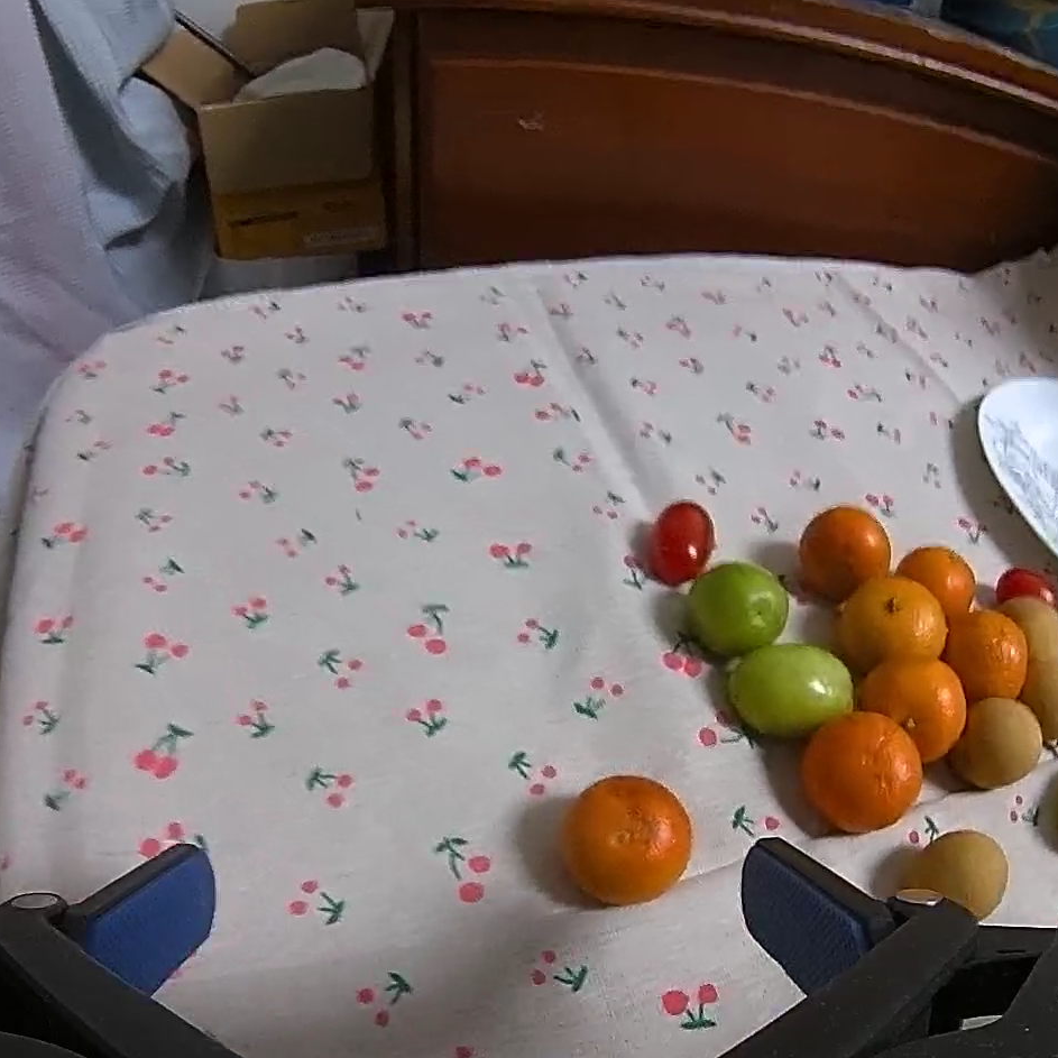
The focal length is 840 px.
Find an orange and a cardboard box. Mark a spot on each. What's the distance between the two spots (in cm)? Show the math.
Orange: at (627, 833), depth ~ 18.7 cm
Cardboard box: at (291, 164), depth ~ 50.5 cm
Difference across the image ~ 41.5 cm
Depth difference = 50.5 - 18.7 = 31.8 cm
Total distance = sqrt(difference across the image**2 + depth difference**2) = sqrt(41.5**2 + 31.8**2) = 52.3 cm
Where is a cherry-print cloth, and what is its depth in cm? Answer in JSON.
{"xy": [334, 619], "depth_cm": 25.4}
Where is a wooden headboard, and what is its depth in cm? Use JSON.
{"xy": [566, 108], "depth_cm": 38.4}
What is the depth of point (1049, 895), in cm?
19.6
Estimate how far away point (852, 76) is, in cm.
36.0
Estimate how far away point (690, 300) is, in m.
0.39
